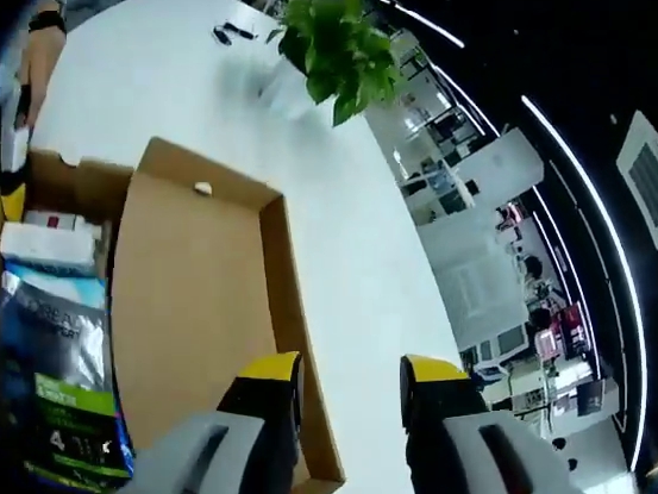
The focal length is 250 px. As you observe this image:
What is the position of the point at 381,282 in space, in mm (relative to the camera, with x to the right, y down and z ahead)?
(72, 50, 339)

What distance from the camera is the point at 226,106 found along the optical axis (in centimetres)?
25.6

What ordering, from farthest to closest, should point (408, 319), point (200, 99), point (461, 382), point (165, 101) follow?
point (408, 319) → point (200, 99) → point (165, 101) → point (461, 382)

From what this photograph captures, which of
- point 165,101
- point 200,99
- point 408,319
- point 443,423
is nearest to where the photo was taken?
point 443,423

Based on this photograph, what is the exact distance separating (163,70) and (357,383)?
45.6 cm

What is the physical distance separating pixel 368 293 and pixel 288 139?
227 mm

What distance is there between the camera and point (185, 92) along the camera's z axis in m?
0.221

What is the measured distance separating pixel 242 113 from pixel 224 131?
0.140ft

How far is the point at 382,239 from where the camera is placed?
36.9 centimetres

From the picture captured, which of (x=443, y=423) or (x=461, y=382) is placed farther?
(x=461, y=382)

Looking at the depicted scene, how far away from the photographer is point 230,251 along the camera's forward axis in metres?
0.215

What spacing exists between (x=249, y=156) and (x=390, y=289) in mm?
257

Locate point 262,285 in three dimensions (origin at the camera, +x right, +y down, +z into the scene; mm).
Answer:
(-62, 36, 226)

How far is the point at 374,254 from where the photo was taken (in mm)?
346

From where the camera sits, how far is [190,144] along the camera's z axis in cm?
21.7

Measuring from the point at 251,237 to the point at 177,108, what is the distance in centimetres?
17.6

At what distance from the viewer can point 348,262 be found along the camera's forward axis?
0.310 metres

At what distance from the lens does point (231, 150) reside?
9.74 inches

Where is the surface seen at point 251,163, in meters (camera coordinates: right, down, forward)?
(-0.087, -0.093, 0.260)

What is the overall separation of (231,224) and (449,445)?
0.230m

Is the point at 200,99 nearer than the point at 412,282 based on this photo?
Yes

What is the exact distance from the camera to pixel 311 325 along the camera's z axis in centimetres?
24.9

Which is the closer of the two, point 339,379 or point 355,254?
point 339,379
